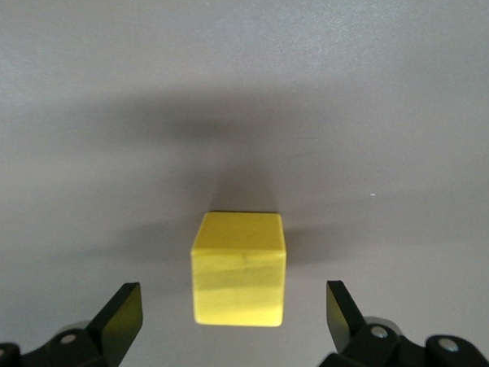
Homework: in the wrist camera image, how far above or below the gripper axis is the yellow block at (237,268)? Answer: up 0.9 cm
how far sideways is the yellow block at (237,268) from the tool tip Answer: right 0.2 cm
